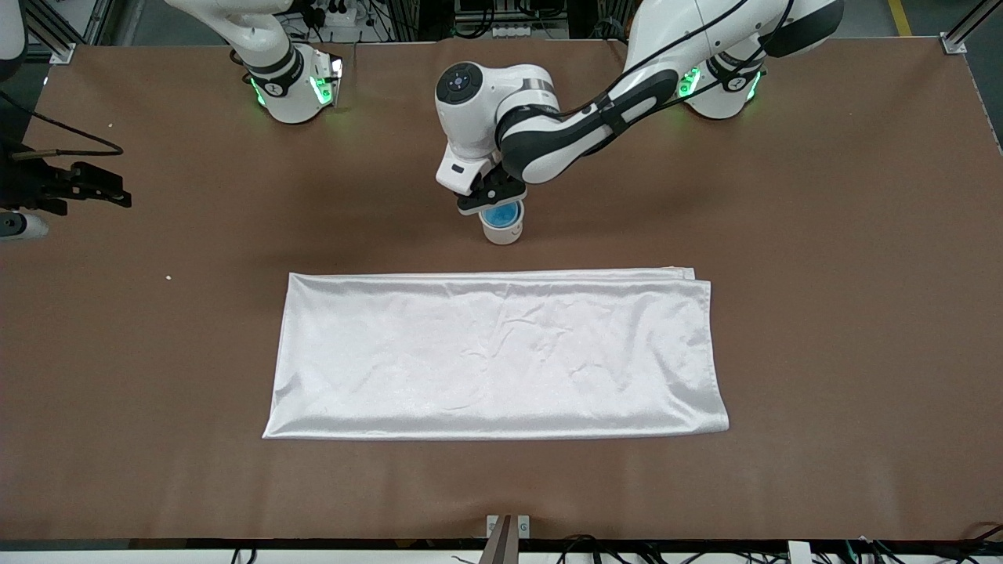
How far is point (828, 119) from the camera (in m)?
1.26
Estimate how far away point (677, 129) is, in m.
1.25
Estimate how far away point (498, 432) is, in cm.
99.9
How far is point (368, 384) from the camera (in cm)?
104.8
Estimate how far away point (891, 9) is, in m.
2.39
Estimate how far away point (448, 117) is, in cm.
72.2
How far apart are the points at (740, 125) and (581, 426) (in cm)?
81.7
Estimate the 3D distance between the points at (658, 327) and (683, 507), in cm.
34.3
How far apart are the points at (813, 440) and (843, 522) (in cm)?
14.5
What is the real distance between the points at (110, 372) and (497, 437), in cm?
81.8
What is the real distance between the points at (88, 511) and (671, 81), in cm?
125.6
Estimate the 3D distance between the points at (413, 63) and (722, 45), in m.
0.88
